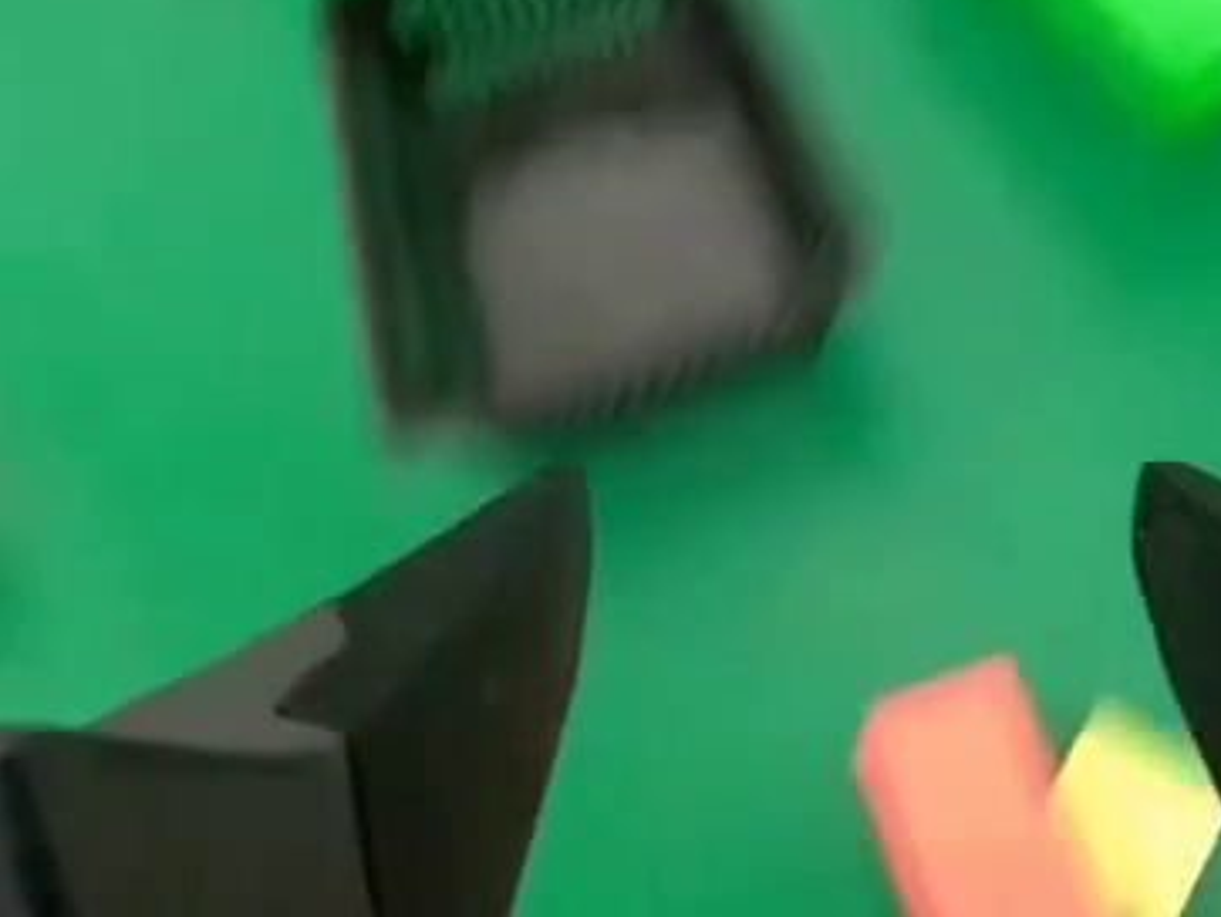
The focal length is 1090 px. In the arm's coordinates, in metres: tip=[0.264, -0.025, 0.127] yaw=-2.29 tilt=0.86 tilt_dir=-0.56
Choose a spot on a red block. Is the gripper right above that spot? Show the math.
Red block: pixel (952, 777)
Where the gripper would land: (920, 684)
Error right in the picture ≈ 0.005 m
Error up in the picture ≈ -0.017 m
Picture right, in the arm's axes = (cos(yaw), sin(yaw)) = (cos(-2.29), sin(-2.29)) = (-0.659, -0.752)
Picture up, in the arm's axes = (-sin(yaw), cos(yaw)) = (0.752, -0.659)
Move = error right × picture right + error up × picture up = 0.005 × (-0.659, -0.752) + (-0.017) × (0.752, -0.659) = (-0.016, 0.007) m
New position = tip + move = (0.264, -0.025) + (-0.016, 0.007) = (0.248, -0.018) m
Distance to move = √((-0.016)² + 0.007²) = 0.017 m
Lined up (within 0.02 m)? 0.017 < 0.02, so yes
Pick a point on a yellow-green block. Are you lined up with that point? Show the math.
Yellow-green block: pixel (1145, 810)
Where the gripper would land: (920, 684)
Error right in the picture ≈ 0.038 m
Error up in the picture ≈ -0.022 m
Picture right, in the arm's axes = (cos(yaw), sin(yaw)) = (cos(-2.29), sin(-2.29)) = (-0.659, -0.752)
Picture up, in the arm's axes = (-sin(yaw), cos(yaw)) = (0.752, -0.659)
Move = error right × picture right + error up × picture up = 0.038 × (-0.659, -0.752) + (-0.022) × (0.752, -0.659) = (-0.042, -0.014) m
New position = tip + move = (0.264, -0.025) + (-0.042, -0.014) = (0.222, -0.039) m
Distance to move = √((-0.042)² + (-0.014)²) = 0.044 m
Lined up (within 0.02 m)? 0.044 ≥ 0.02, so no
